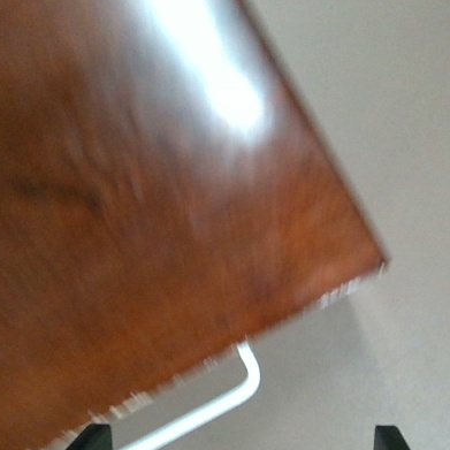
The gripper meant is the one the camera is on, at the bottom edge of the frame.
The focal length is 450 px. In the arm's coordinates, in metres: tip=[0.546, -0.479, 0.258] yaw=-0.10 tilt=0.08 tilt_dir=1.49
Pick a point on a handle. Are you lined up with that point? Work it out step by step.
Handle: pixel (191, 414)
Spot straight below the gripper: (261, 343)
Error right in the image: about -0.070 m
Error up in the image: about -0.068 m
Image right, in the arm's axes = (cos(yaw), sin(yaw)) = (cos(-0.10), sin(-0.10)) = (0.995, -0.100)
Image up, in the arm's axes = (-sin(yaw), cos(yaw)) = (0.100, 0.995)
Move = error right * image right + error up * image up = -0.070 * (0.995, -0.100) + (-0.068) * (0.100, 0.995) = (-0.076, -0.061) m
New position = tip + move = (0.546, -0.479) + (-0.076, -0.061) = (0.470, -0.540) m
Length of the move = sqrt((-0.076)^2 + (-0.061)^2) = 0.097 m
Lined up (within 0.02 m)? 0.097 >= 0.02, so no
